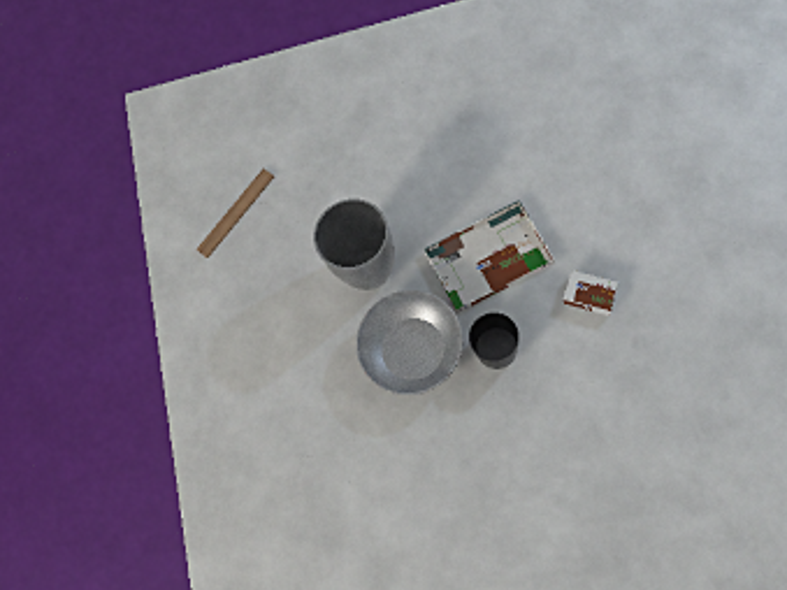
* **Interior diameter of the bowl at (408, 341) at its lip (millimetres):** 118 mm
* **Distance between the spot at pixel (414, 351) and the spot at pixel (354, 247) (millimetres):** 149 mm
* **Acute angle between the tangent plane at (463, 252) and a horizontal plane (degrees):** 1 degree
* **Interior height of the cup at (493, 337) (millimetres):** 45 mm
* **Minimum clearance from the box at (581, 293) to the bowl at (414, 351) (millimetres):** 123 mm
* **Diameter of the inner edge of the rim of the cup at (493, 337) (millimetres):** 53 mm
